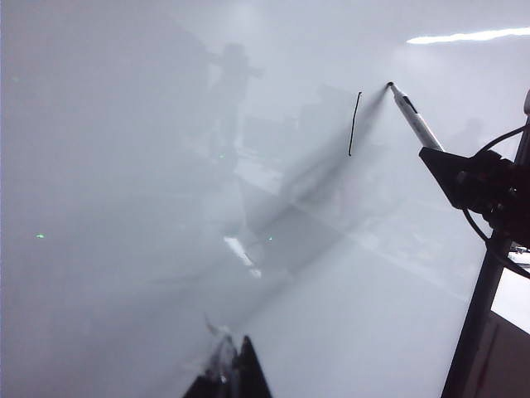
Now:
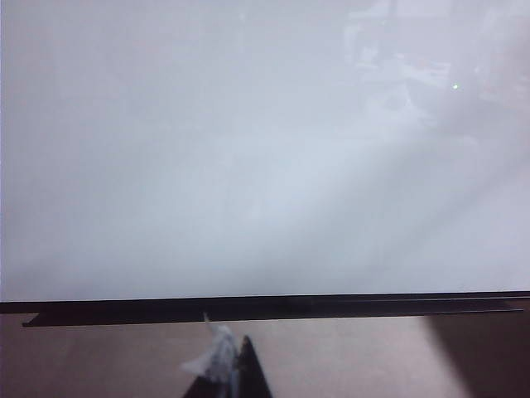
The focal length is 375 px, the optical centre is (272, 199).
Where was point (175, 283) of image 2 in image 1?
out of view
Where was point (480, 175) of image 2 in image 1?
out of view
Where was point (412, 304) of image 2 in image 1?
out of view
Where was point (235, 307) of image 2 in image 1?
out of view
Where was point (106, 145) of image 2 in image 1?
out of view
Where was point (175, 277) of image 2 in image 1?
out of view
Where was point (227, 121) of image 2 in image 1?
out of view
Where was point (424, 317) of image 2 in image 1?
out of view
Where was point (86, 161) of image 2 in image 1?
out of view
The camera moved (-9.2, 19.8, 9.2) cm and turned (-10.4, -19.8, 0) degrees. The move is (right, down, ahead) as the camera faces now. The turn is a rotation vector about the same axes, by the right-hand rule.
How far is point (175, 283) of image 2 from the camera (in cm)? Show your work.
In image 1: out of view, so can't triangulate
Depth ≈ 47.3 cm
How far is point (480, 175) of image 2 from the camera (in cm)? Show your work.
In image 1: out of view, so can't triangulate
Depth ≈ 43.2 cm
